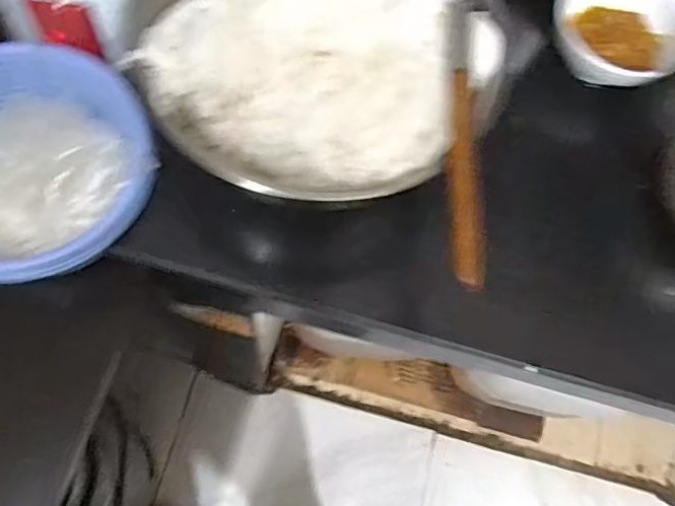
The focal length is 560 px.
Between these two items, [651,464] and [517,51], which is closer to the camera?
[517,51]

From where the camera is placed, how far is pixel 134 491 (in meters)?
1.119

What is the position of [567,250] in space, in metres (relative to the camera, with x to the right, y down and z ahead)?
(0.376, 0.004, 0.944)

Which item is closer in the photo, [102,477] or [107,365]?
[107,365]

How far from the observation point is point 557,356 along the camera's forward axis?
96.2 centimetres

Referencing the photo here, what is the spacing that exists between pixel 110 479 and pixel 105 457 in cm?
4.5

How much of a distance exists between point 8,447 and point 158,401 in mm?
657

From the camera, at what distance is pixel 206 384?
1328 mm

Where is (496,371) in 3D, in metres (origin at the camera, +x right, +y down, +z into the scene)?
(0.366, 0.282, 1.295)

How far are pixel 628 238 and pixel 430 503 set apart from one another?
31.84 inches

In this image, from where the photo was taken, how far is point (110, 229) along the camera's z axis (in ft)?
2.073

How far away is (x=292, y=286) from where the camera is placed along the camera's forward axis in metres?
0.904

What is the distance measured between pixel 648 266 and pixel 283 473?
0.871 m

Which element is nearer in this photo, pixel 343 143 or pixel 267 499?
pixel 343 143

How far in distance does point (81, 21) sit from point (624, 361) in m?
0.924

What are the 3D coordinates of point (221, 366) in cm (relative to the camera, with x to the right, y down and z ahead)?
(-28.4, 28.4, 133.8)

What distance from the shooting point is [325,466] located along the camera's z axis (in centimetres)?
128.1

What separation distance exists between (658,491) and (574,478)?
21.7 centimetres

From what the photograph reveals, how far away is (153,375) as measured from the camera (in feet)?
4.240

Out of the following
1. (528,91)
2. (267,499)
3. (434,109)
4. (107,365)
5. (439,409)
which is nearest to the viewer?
(434,109)

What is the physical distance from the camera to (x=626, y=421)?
1.396 metres

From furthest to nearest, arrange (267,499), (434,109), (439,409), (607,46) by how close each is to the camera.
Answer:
(439,409), (267,499), (607,46), (434,109)

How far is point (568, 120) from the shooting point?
35.37 inches
